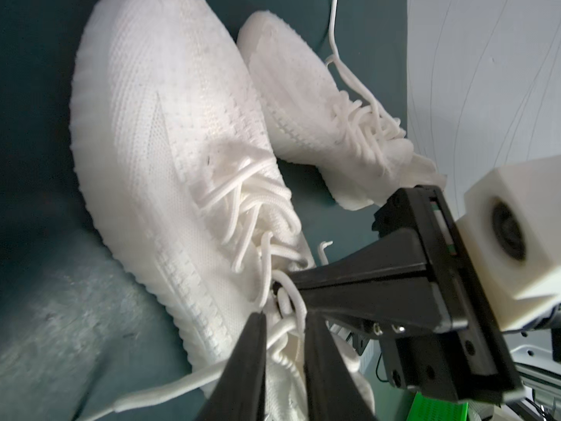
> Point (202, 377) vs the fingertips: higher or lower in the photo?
lower
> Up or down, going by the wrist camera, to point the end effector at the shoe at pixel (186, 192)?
up
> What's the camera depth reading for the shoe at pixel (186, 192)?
~11.6 cm
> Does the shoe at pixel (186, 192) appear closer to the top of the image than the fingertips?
yes
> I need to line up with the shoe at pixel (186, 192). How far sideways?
left 4.5 cm
